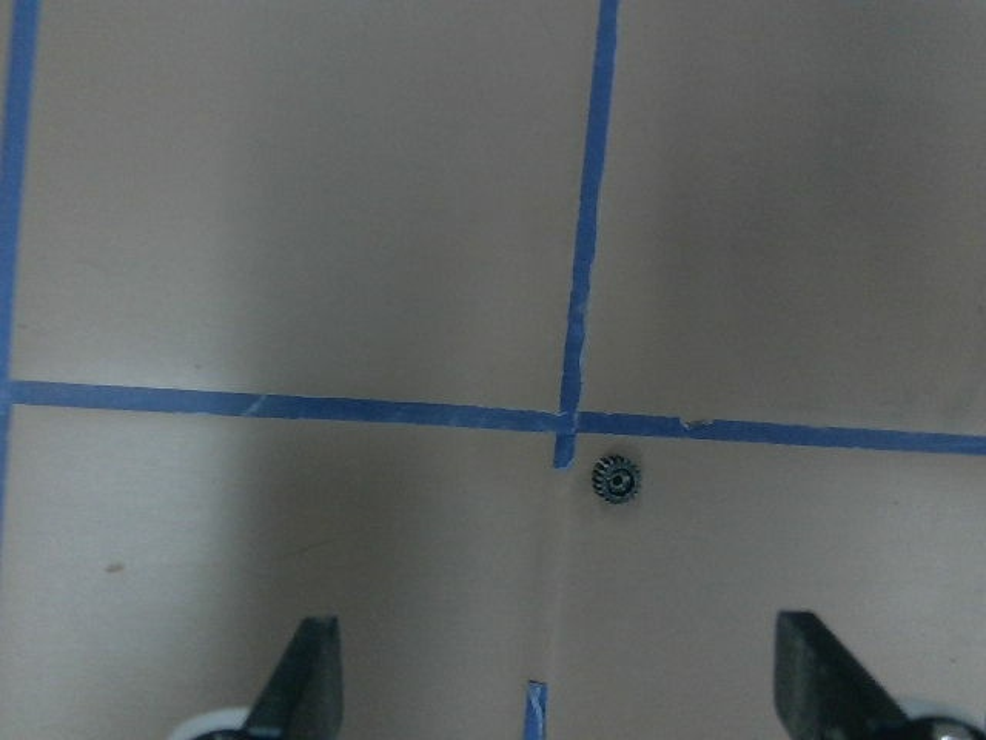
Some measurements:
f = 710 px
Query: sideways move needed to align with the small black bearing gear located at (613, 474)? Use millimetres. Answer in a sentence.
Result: The arm's lateral step to align the jaws with the small black bearing gear located at (613, 474) is 41 millimetres to the right.
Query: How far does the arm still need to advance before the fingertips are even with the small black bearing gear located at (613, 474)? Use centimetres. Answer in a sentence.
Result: Only counting the approach direction, the small black bearing gear located at (613, 474) is forward of the fingertip plane by 17.5 centimetres.
